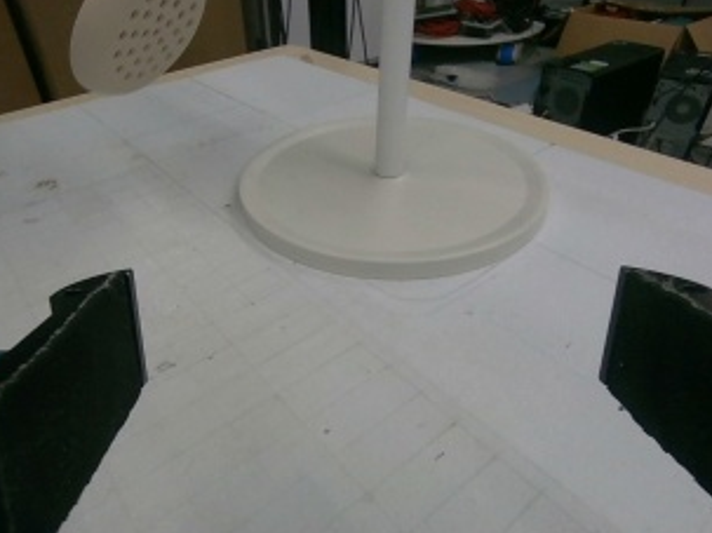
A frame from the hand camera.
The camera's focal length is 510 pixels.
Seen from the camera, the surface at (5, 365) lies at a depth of 6.0 cm.
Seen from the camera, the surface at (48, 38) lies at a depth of 149.6 cm.
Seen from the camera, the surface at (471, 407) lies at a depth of 21.2 cm.
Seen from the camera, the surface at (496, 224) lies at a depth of 30.4 cm.
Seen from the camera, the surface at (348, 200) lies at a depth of 32.9 cm.
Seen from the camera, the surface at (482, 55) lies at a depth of 307.5 cm.
